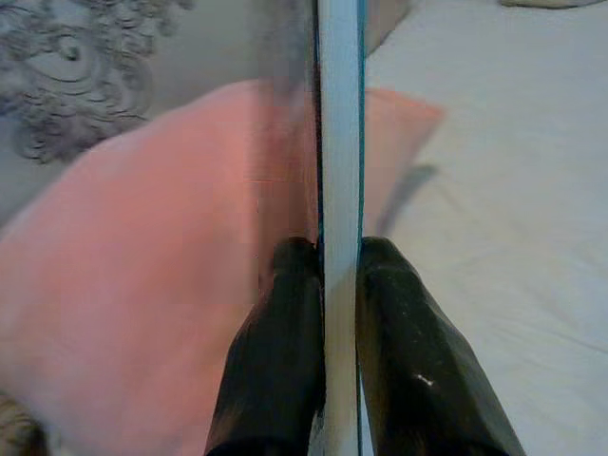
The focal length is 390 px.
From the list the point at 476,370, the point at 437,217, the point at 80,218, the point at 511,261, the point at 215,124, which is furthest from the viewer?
the point at 437,217

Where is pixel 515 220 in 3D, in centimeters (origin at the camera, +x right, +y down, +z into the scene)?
(21.1, -0.5, 37.9)

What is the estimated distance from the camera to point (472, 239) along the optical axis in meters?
0.367

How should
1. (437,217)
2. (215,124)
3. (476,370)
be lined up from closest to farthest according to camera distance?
(476,370) → (215,124) → (437,217)

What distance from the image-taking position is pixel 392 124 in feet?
1.072

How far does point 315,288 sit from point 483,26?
0.960m

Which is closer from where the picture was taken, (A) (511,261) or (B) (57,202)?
(B) (57,202)

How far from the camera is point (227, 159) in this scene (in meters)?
0.263

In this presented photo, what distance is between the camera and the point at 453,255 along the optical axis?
0.355 meters

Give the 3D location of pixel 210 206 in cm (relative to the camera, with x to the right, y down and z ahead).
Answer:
(-5.6, -1.2, 23.9)

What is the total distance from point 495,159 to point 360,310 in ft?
1.482

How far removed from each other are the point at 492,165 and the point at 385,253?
43.0 centimetres

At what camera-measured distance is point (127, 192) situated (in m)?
0.254

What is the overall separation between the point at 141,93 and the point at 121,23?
64mm

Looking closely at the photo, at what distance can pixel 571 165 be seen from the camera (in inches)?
17.05

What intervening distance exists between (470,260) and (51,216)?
331 millimetres

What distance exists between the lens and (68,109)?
325mm

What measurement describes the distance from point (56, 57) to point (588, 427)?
46.7cm

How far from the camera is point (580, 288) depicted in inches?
12.22

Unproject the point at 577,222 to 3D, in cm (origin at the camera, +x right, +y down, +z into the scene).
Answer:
(26.3, -0.3, 36.6)

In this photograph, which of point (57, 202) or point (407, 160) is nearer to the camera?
point (57, 202)

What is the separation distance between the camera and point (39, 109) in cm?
30.7

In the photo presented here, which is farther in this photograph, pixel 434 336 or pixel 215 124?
pixel 215 124
